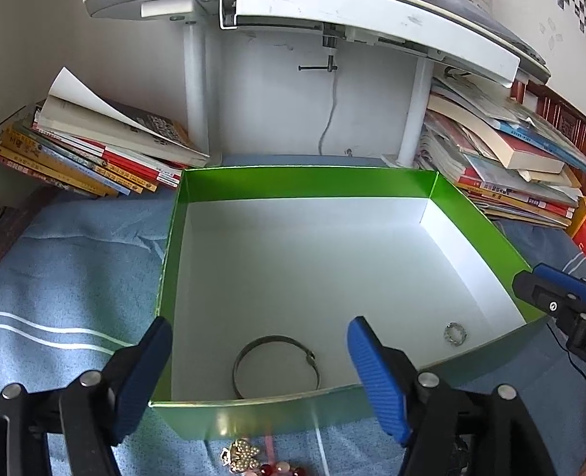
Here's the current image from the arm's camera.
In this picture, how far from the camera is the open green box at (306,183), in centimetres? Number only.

27.8

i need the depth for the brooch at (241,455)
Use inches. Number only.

5.2

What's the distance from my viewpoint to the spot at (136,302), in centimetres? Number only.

21.5

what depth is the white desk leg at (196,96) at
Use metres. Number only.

0.350

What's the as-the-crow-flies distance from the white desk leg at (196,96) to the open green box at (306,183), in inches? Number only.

8.2

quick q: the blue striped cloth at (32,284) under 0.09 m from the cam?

No

